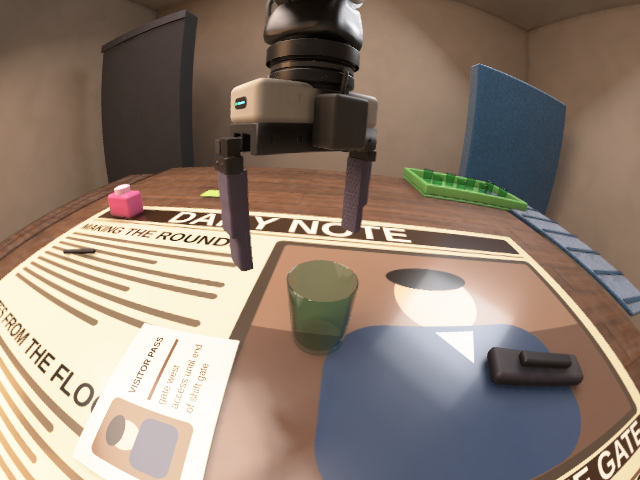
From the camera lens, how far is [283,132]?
5.47 inches

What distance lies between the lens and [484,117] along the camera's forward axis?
1184 mm

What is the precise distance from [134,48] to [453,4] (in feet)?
10.053

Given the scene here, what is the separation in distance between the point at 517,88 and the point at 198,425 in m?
2.058

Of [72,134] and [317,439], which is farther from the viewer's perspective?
[72,134]

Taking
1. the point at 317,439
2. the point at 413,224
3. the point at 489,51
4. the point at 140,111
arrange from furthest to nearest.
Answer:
1. the point at 489,51
2. the point at 140,111
3. the point at 413,224
4. the point at 317,439

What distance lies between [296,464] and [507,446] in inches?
8.65

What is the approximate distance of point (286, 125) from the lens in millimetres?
138

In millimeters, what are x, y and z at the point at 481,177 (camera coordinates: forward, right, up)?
(1363, 1078, 417)

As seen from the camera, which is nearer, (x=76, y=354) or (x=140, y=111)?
(x=76, y=354)

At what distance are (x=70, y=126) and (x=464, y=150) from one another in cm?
326.8

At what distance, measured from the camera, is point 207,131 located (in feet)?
7.919

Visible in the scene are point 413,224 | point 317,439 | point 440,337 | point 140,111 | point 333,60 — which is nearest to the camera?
point 333,60

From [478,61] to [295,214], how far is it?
9.188 feet

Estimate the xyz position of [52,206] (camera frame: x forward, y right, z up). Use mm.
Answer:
(1213, -2337, 293)

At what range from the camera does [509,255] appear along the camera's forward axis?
52.1cm

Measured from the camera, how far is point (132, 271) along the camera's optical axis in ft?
1.236

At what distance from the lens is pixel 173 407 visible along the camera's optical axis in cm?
17.9

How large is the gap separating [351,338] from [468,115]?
165.5 cm

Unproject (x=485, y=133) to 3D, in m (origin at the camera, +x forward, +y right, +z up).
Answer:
(1.230, 1.063, 0.684)

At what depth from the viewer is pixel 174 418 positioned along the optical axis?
0.169 metres

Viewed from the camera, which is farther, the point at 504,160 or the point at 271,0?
the point at 504,160

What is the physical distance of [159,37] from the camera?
1023mm
